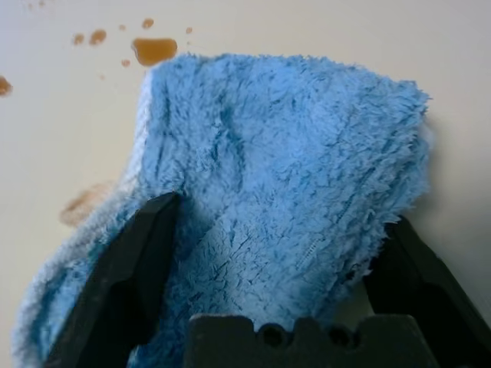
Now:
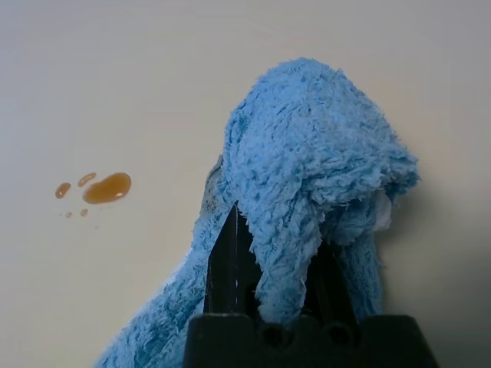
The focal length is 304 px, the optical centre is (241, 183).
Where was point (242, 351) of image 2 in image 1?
on the gripper
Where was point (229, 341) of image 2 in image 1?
on the gripper
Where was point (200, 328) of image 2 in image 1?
on the gripper
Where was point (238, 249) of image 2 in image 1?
on the gripper
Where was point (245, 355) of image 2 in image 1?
on the gripper
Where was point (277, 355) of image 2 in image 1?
on the gripper
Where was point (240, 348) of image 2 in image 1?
on the gripper
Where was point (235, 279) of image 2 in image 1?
on the gripper
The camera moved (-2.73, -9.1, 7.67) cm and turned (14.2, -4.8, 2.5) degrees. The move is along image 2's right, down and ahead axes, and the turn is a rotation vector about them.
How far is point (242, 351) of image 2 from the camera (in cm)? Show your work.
Match in image 1: it moves with the camera, so can't triangulate
Depth by eye: about 5.6 cm
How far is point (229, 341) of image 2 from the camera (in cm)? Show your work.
Match in image 1: it moves with the camera, so can't triangulate
Depth by eye: about 5.7 cm
